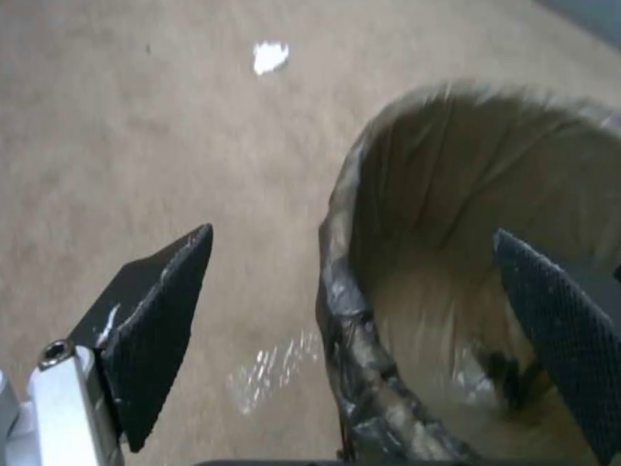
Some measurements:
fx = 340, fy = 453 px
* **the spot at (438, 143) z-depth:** 29 centimetres
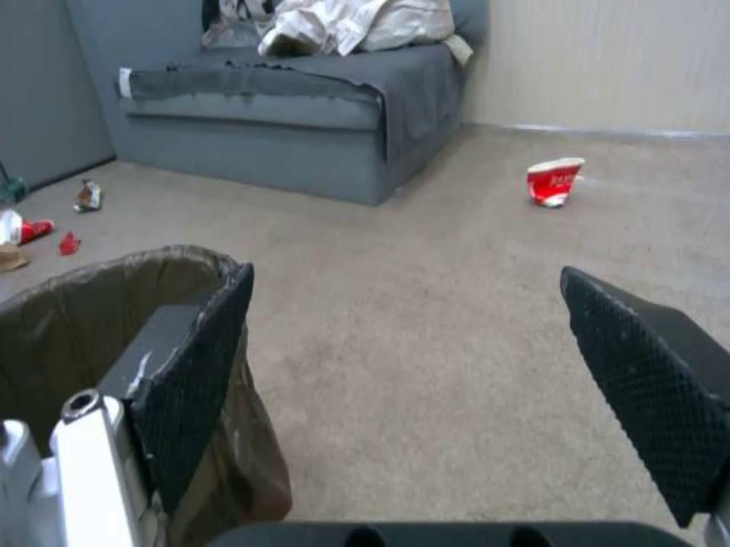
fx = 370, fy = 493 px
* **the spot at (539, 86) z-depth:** 141 centimetres
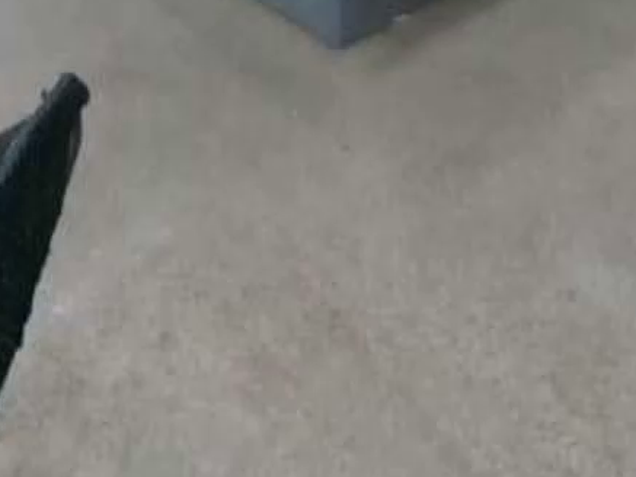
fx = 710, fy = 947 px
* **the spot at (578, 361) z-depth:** 61 centimetres
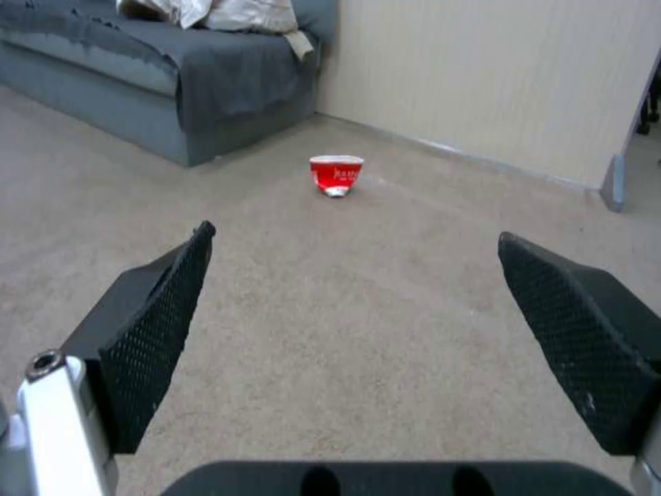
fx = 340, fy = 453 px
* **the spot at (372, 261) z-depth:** 77 centimetres
